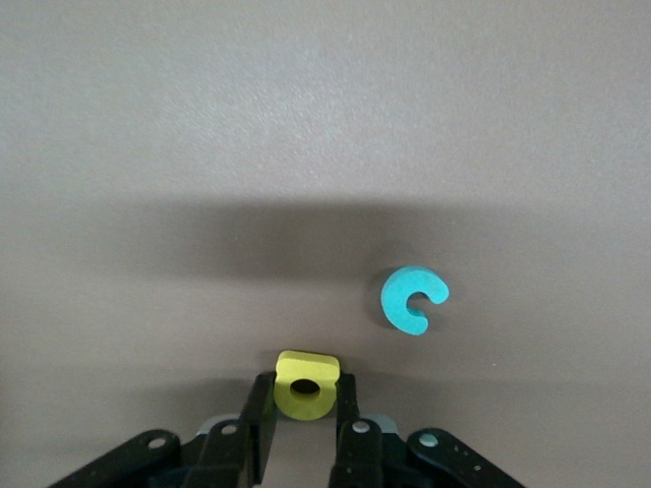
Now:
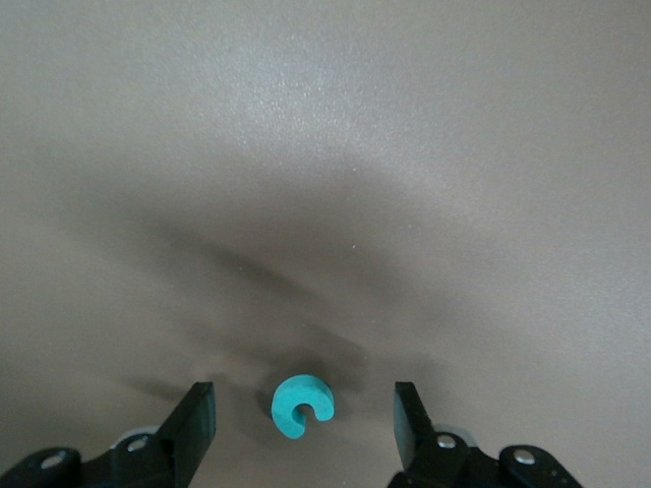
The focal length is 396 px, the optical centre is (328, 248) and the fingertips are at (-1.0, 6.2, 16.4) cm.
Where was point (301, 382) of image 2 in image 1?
[403, 272]
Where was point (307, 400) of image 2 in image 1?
[416, 287]
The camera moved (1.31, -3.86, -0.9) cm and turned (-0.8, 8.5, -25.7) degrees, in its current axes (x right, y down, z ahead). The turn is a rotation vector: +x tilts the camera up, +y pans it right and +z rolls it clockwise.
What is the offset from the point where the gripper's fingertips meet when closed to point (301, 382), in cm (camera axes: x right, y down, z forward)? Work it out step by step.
Match in image 1: (403, 272)
Lens distortion: small
Without the rotation = (403, 272) rotated by (0.8, -8.5, 25.7) degrees = (329, 283)
Disparity in y = 283 − 382 = -99 px
Pixels from centre = 283 − 248 = 35 px
Depth = (focal length × move down − pixels from centre × move ahead) / disparity = (396 × (-3.86) − 35 × (-0.9)) / (-99) = (-1528.56 − (-31.5)) / (-99) = -1497.06 / (-99) = 15.1 cm
Right of the camera = (x − centre x) × depth / focal length = (301 − 328) × 15.1 / 396 = -1.0 cm
Down from the camera = (y − centre y) × depth / focal length = (382 − 248) × 15.1 / 396 = 5.1 cm
Offset = (right, down, depth) − fingertips = (-1.0, 5.1, 15.1) − (-1.0, 6.2, 16.4) = (0.0, -1.1, -1.3) cm
If I closed now, would that point be between the fingertips? maybe
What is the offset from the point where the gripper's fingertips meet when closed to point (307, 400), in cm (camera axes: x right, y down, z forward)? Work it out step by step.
Match in image 1: (416, 287)
Lens distortion: small
Without the rotation = (416, 287) rotated by (0.8, -8.5, 25.7) degrees = (334, 302)
Disparity in y = 302 − 400 = -98 px
Pixels from centre = 302 − 248 = 54 px
Depth = (focal length × move down − pixels from centre × move ahead) / disparity = (396 × (-3.86) − 54 × (-0.9)) / (-98) = (-1528.56 − (-48.6)) / (-98) = -1479.96 / (-98) = 15.1 cm
Right of the camera = (x − centre x) × depth / focal length = (307 − 328) × 15.1 / 396 = -0.8 cm
Down from the camera = (y − centre y) × depth / focal length = (400 − 248) × 15.1 / 396 = 5.8 cm
Offset = (right, down, depth) − fingertips = (-0.8, 5.8, 15.1) − (-1.0, 6.2, 16.4) = (0.2, -0.4, -1.3) cm
If I closed now, would that point be between the fingertips? yes
